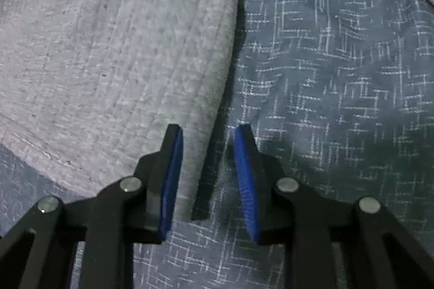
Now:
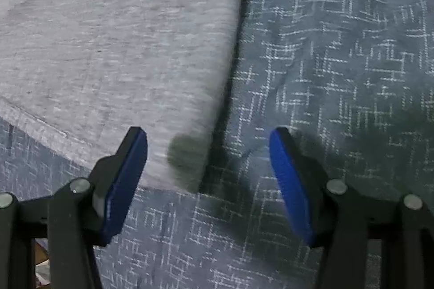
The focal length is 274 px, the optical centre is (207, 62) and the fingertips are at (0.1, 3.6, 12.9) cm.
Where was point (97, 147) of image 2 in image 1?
[82, 171]
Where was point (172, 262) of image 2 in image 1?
[151, 281]
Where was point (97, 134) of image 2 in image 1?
[87, 159]
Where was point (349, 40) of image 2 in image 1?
[324, 78]
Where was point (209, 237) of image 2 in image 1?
[185, 260]
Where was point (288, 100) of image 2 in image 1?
[261, 135]
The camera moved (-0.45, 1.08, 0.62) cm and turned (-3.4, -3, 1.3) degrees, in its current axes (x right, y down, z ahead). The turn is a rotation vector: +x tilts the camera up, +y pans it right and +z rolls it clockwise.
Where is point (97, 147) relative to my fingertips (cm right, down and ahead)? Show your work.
Same point in image 1: (82, 171)
Lens distortion: too large to triangulate
Depth ≈ 16.9 cm
Right of the camera ≈ -7.5 cm
Down from the camera ≈ 5.8 cm
From the fingertips = (right, down, depth) - fingertips = (-7.5, 5.8, 16.9) - (0.1, 3.6, 12.9) = (-7.6, 2.2, 4.0) cm
Between the fingers? no
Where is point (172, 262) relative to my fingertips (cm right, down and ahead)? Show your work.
Same point in image 1: (151, 281)
Lens distortion: too large to triangulate
Depth ≈ 13.8 cm
Right of the camera ≈ -2.2 cm
Down from the camera ≈ 12.6 cm
From the fingertips = (right, down, depth) - fingertips = (-2.2, 12.6, 13.8) - (0.1, 3.6, 12.9) = (-2.3, 9.0, 0.9) cm
Between the fingers? no
